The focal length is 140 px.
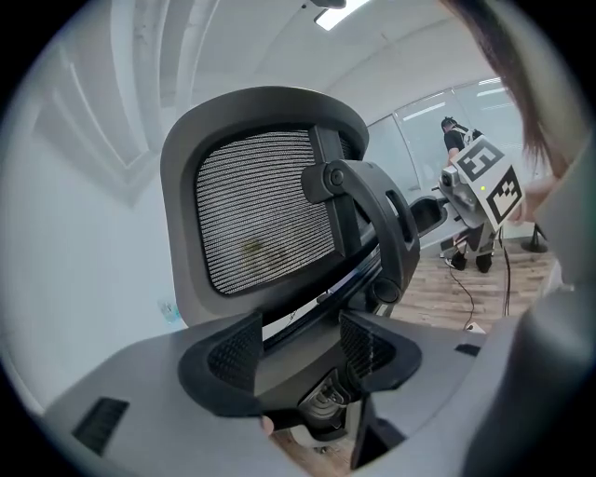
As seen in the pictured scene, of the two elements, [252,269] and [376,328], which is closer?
[376,328]

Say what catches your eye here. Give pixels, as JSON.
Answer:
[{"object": "mesh backrest", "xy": [262, 215]}]

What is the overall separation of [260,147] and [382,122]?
296.0cm

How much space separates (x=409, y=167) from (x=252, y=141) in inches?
109.34

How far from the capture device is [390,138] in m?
1.83

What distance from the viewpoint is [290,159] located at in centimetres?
10.3

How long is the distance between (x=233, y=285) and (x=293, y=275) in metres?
0.04

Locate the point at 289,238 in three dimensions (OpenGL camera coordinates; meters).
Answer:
(-0.007, 0.000, -0.104)

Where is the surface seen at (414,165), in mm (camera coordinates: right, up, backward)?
(1892, 1207, -1744)

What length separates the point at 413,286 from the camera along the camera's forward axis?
4.311 feet

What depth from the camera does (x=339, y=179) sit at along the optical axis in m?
0.10

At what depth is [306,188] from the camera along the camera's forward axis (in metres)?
0.10

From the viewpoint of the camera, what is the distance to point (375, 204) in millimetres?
84

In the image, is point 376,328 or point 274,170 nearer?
point 376,328

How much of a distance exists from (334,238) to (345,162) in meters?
0.06

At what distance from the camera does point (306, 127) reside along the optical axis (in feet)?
0.33

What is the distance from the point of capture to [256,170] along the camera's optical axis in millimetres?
97
